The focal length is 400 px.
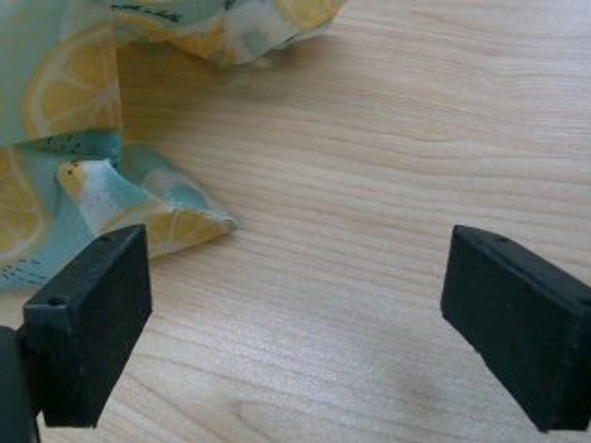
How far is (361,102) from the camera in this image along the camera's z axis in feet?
0.63

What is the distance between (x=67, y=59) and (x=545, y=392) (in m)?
0.15

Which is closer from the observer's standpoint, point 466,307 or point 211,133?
point 466,307

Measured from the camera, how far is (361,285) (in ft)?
0.47

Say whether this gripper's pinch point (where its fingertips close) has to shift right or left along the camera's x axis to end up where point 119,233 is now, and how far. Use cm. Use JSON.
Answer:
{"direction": "left", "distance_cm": 3.9}

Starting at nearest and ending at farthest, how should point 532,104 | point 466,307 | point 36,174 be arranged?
point 466,307 → point 36,174 → point 532,104

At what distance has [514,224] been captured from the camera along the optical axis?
0.501 ft

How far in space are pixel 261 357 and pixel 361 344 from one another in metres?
0.03

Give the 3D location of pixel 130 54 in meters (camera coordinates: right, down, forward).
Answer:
(-0.098, -0.099, 0.228)

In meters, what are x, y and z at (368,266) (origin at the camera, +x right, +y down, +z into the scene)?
(0.026, 0.016, 0.147)

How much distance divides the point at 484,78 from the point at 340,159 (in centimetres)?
8.4

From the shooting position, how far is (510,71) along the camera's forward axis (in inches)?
7.80

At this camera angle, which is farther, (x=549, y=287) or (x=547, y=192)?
(x=547, y=192)

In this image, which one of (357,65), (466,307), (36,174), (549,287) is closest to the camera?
(549,287)

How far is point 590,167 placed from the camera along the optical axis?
0.541 feet

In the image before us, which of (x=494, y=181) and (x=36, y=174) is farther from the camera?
(x=494, y=181)

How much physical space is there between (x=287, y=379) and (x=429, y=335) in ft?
0.16

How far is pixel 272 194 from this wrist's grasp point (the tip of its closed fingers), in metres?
0.06

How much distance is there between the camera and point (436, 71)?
20.2cm

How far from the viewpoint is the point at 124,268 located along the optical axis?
81 millimetres

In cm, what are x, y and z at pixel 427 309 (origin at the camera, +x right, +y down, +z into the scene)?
(4.3, 2.9, 13.7)

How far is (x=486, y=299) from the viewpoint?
0.282 ft

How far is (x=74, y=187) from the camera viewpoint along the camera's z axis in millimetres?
129

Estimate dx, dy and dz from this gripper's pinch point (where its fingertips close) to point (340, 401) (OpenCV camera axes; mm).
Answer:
(14, 46, 10)

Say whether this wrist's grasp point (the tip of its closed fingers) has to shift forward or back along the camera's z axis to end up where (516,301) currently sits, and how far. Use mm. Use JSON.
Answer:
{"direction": "back", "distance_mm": 35}

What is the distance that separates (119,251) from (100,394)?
0.088ft

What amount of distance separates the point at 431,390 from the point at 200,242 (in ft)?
0.30
